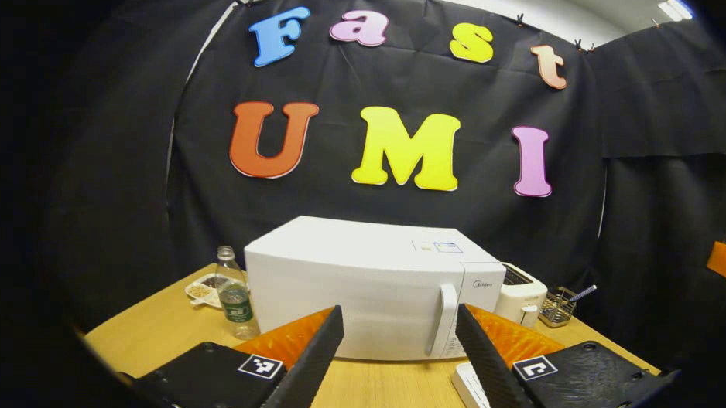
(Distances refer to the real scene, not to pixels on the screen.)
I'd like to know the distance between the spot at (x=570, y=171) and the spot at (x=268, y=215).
Approx. 1084 millimeters

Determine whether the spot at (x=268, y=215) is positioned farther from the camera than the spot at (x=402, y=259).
Yes

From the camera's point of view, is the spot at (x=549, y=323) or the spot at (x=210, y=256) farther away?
The spot at (x=210, y=256)

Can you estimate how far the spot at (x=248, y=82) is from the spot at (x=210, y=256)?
Approx. 708 millimeters

